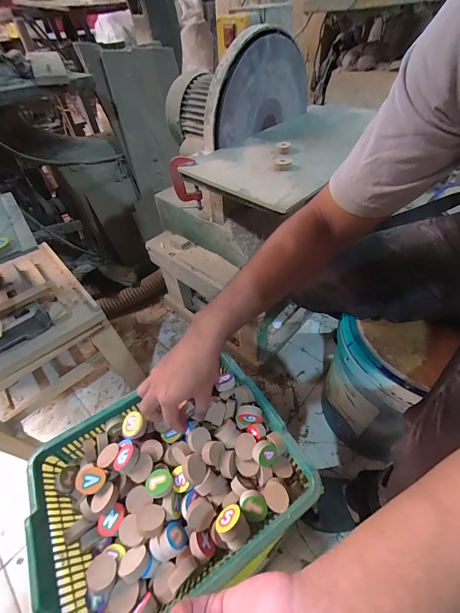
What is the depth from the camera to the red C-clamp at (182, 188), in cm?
50.7
